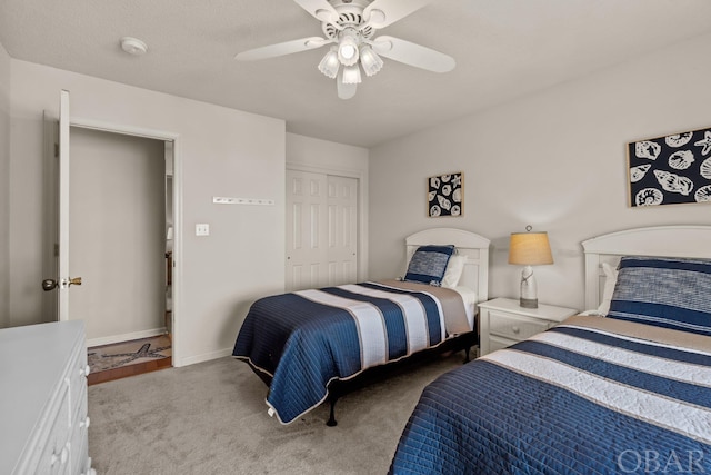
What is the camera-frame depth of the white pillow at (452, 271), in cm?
330.1
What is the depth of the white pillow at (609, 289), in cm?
227.4
